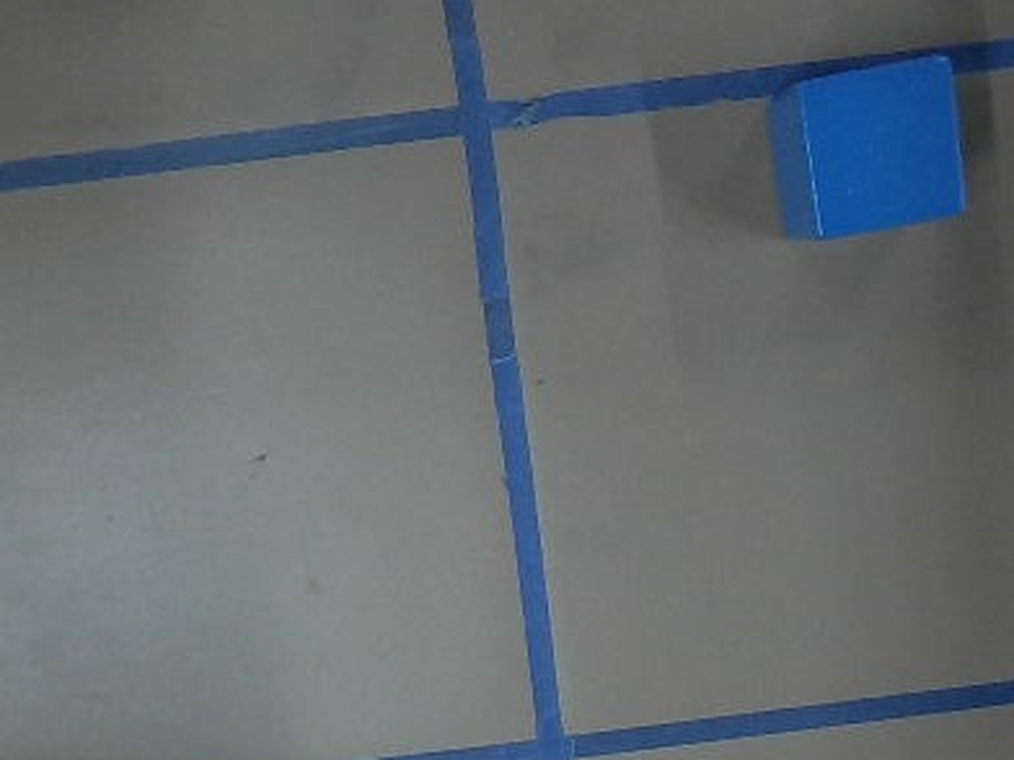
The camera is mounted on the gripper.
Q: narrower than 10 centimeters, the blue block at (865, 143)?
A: Yes.
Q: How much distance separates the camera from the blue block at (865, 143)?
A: About 37.9 centimeters.
